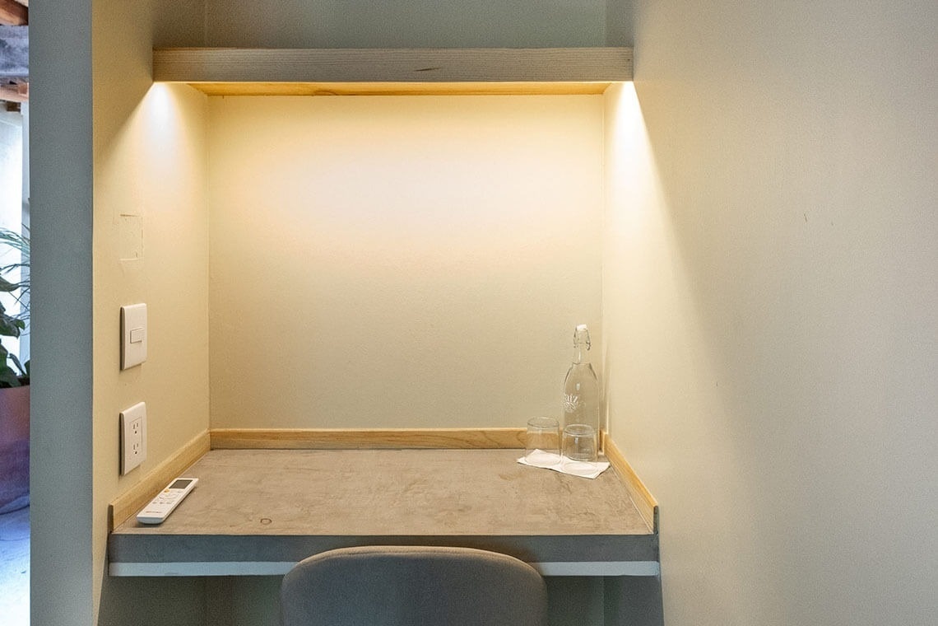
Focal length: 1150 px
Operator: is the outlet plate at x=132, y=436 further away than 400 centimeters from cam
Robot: No
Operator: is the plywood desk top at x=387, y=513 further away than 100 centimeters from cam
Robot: Yes
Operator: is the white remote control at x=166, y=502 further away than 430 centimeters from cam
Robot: No
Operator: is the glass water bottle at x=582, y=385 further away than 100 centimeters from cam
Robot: Yes
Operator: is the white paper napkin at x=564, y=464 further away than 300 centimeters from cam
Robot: No
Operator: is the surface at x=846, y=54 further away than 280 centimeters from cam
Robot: No
